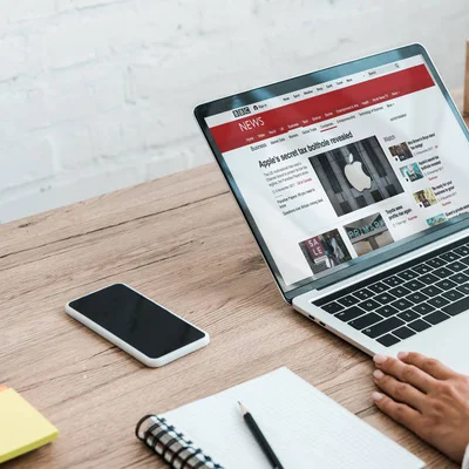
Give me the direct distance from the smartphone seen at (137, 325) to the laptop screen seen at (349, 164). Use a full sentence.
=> Between the smartphone seen at (137, 325) and the laptop screen seen at (349, 164), the distance is 28 cm.
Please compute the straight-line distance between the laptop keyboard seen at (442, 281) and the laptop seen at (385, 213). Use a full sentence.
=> Between the laptop keyboard seen at (442, 281) and the laptop seen at (385, 213), the distance is 11 cm.
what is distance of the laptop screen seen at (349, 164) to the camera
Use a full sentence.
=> The distance from the camera to the laptop screen seen at (349, 164) is 145 cm.
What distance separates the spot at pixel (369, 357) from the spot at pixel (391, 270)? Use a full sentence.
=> As the crow flies, the spot at pixel (369, 357) to the spot at pixel (391, 270) is 14 cm.
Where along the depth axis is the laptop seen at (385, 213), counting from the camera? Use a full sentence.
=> The depth at the laptop seen at (385, 213) is 144 cm.
